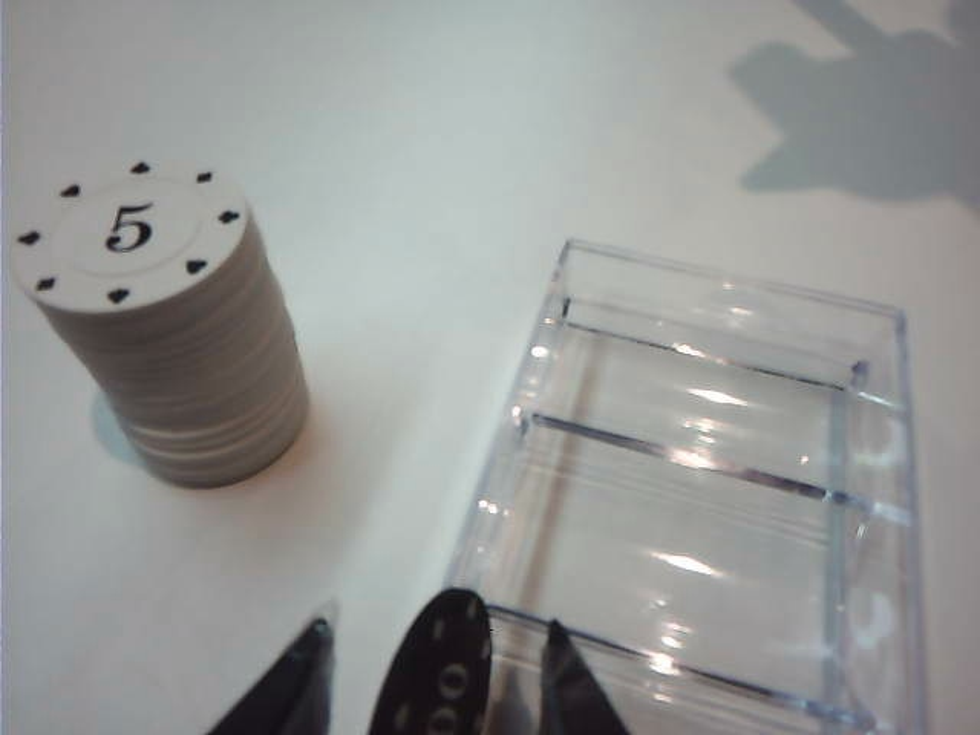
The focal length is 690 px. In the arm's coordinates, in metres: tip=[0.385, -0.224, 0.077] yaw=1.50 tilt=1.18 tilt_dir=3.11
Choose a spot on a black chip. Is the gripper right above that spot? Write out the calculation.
Black chip: pixel (440, 680)
Spot straight below the gripper: (439, 657)
Offset right in the image ≈ 0.000 m
Offset up in the image ≈ -0.003 m
Image right, in the arm's axes = (cos(yaw), sin(yaw)) = (cos(1.50), sin(1.50)) = (0.071, 0.997)
Image up, in the arm's axes = (-sin(yaw), cos(yaw)) = (-0.997, 0.071)
Move = offset right × image right + offset up × image up = 0.000 × (0.071, 0.997) + (-0.003) × (-0.997, 0.071) = (0.003, 0.000) m
New position = tip + move = (0.385, -0.224) + (0.003, 0.000) = (0.388, -0.224) m
Length of the move = √(0.003² + 0.000²) = 0.003 m
Lined up (within 0.02 m)? 0.003 < 0.02, so yes
